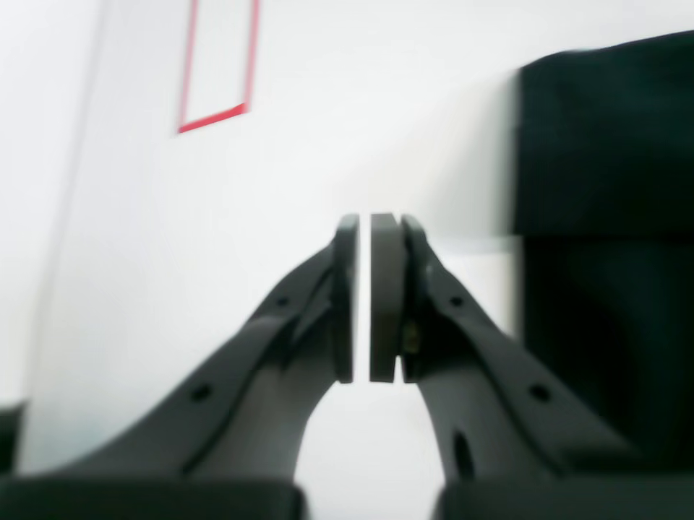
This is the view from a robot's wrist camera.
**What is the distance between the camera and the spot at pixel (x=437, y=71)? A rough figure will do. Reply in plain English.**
The distance between the camera and the spot at pixel (x=437, y=71) comes out to 0.26 meters.

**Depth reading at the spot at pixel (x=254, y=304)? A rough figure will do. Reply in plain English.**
The z-distance from the camera to the spot at pixel (x=254, y=304) is 0.29 meters.

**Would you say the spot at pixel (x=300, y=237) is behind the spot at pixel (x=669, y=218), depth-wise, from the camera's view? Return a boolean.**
True

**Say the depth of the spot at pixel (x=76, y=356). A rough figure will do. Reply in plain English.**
The spot at pixel (x=76, y=356) lies at roughly 0.39 meters from the camera.

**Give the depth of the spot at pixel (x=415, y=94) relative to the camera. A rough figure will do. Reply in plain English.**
The estimated depth of the spot at pixel (x=415, y=94) from the camera is 0.26 meters.

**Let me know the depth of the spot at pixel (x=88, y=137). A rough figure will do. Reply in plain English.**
The distance from the camera to the spot at pixel (x=88, y=137) is 0.46 meters.

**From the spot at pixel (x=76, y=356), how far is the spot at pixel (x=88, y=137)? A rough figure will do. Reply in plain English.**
The estimated distance from the spot at pixel (x=88, y=137) to the spot at pixel (x=76, y=356) is 0.24 meters.

